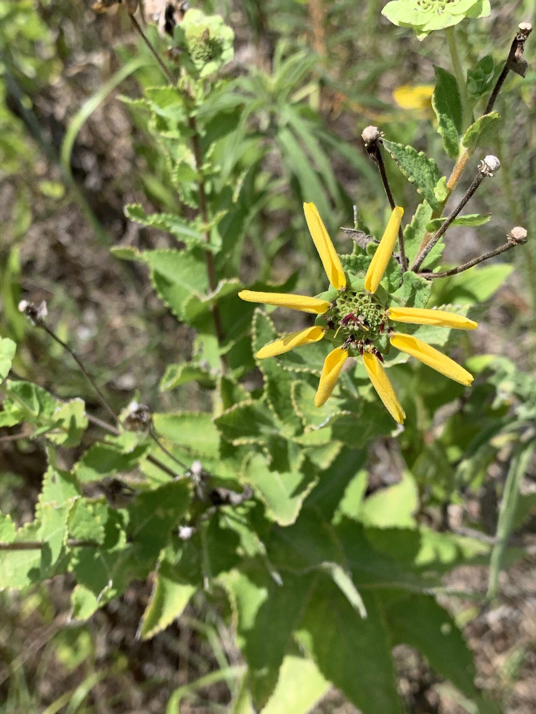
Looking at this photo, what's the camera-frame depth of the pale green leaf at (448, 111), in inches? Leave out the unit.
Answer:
6.5
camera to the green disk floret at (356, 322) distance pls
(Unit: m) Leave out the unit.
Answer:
0.165
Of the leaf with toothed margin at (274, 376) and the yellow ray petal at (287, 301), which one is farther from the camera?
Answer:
leaf with toothed margin
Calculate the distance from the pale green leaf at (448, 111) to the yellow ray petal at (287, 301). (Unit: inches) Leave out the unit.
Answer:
1.9
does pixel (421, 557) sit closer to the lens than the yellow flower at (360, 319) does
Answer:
nope
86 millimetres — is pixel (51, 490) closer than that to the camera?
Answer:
nope
